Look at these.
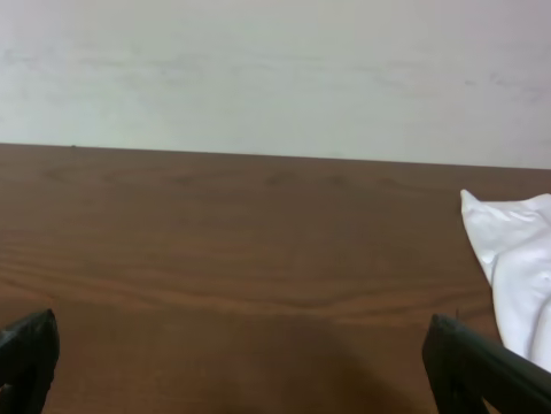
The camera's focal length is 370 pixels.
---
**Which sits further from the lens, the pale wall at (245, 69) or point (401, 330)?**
the pale wall at (245, 69)

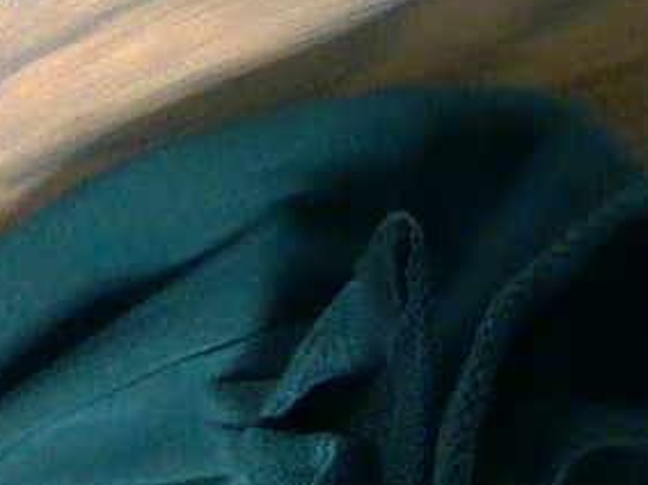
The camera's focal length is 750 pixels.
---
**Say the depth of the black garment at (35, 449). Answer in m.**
approx. 0.225 meters

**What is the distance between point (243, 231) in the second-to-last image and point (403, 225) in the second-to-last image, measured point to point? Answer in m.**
approx. 0.190 meters

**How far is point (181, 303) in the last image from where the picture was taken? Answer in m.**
approx. 0.193 meters

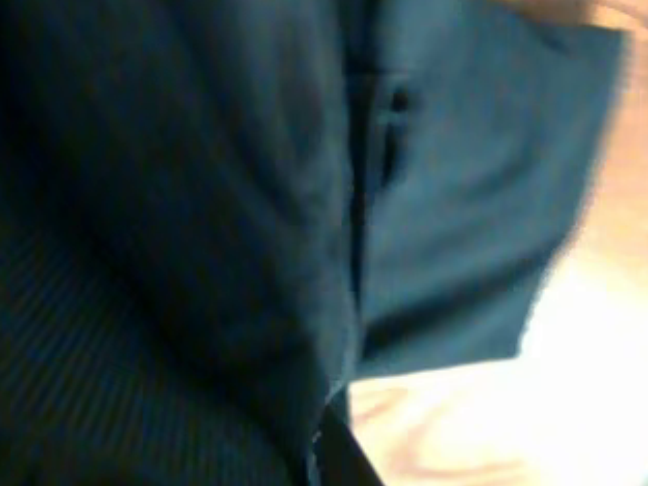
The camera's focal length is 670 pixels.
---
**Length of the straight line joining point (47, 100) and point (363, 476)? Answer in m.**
approx. 0.134 meters

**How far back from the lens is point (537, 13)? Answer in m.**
approx. 0.328 meters

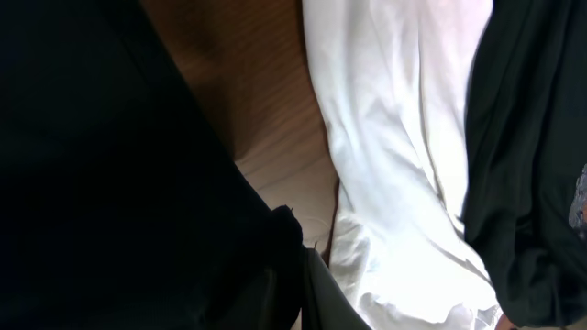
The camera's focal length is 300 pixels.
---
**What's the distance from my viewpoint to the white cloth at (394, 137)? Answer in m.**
approx. 0.200 meters

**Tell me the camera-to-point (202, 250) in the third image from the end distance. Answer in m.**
approx. 0.191 meters

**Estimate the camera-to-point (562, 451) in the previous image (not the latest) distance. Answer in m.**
approx. 0.460 meters

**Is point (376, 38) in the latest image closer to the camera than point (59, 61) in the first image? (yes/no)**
yes

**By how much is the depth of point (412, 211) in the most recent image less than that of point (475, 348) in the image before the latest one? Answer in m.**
0.150 meters

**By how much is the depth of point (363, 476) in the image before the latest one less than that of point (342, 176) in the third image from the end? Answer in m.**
0.095 meters

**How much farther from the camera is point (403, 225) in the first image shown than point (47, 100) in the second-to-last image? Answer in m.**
0.292 meters

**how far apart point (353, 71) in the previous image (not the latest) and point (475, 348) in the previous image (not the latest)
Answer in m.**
approx. 0.181 meters

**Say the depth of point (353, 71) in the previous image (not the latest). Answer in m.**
approx. 0.247 meters

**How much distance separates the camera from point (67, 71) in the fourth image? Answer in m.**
approx. 0.162 meters

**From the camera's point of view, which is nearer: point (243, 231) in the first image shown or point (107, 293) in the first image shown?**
point (107, 293) in the first image shown

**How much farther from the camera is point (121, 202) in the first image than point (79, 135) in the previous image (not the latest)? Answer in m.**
0.292 meters

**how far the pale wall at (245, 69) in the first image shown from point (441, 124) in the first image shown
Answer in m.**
approx. 0.300 meters

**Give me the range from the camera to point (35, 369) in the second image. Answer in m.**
approx. 0.224 meters

